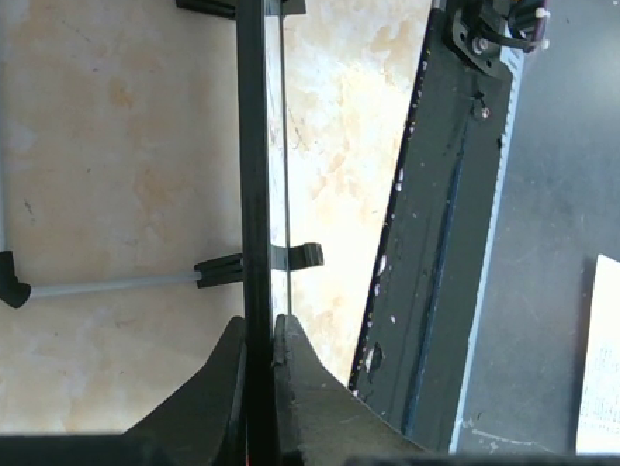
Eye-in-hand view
The camera sees the spot at x=176, y=410 at a depth of 8.6 centimeters.
The z-distance from the camera to the board seen at x=252, y=126 is 12.3 centimeters.
Measured from the camera, the farther of the spot at x=217, y=271 and the spot at x=200, y=379 is the spot at x=217, y=271.
The spot at x=418, y=62 sits 46.5 centimeters from the camera.
Going straight from the board seen at x=252, y=126 to the spot at x=217, y=271 covers 20.4 centimeters.
Along the camera's viewing axis, the spot at x=11, y=37 is 25.7 centimeters out.
A string stretched from the spot at x=11, y=37 to the spot at x=418, y=62 would measure 29.9 centimeters.
